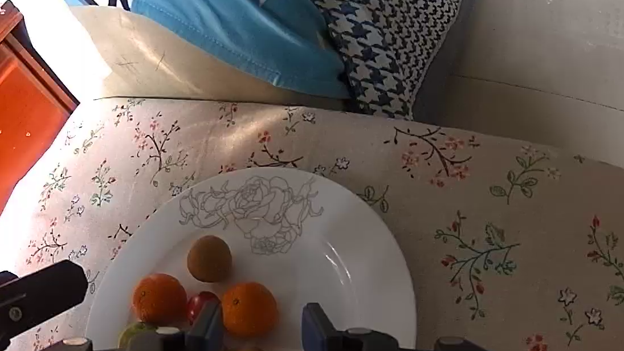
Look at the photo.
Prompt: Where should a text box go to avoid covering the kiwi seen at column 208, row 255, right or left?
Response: Right

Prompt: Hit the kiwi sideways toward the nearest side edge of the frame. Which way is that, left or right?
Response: Left

